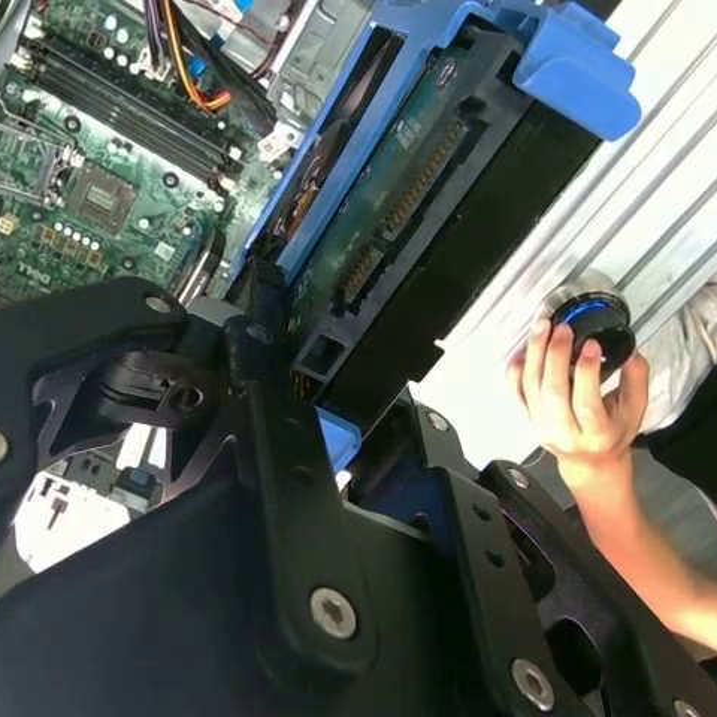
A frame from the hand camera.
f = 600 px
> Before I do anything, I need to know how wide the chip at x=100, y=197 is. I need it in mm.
The width across the chip at x=100, y=197 works out to 41mm.
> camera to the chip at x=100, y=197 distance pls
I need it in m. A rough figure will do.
Measured from the camera, the chip at x=100, y=197 is 0.43m away.
